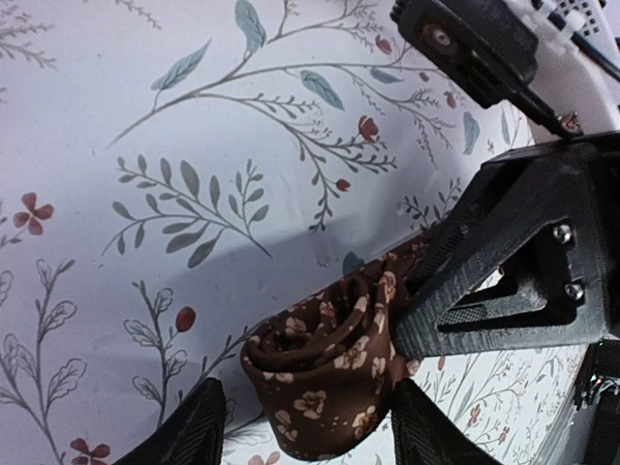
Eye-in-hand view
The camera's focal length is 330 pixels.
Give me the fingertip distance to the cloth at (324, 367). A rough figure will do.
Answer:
1 inch
